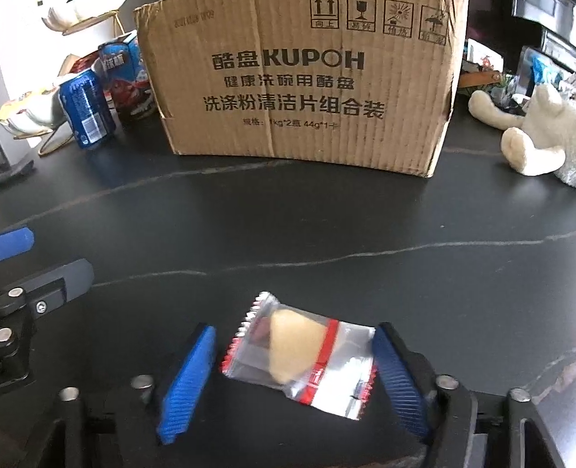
Query: From the camera, how far is the surface at (304, 264)?
1. 265 mm 2. 153 mm 3. 800 mm 4. 460 mm
Result: 2
Query: distance camera the surface at (424, 280)
1. 139 mm 2. 75 mm
Result: 1
Query: farther from camera: the surface at (147, 170) than the surface at (276, 84)?
1. No 2. Yes
Result: 2
Query: Depth to the surface at (285, 255), please.
1. 72 mm 2. 158 mm 3. 346 mm 4. 759 mm
Result: 2
Query: Now find how far the surface at (379, 72) is from the surface at (147, 170).
1. 141 mm 2. 336 mm 3. 91 mm 4. 217 mm
Result: 4
Query: I need to know if the surface at (84, 180) is closer than 150 mm to the camera.
1. Yes 2. No
Result: 2
Query: What distance is the surface at (379, 72) from the camera at?
1. 236 mm 2. 145 mm
Result: 2
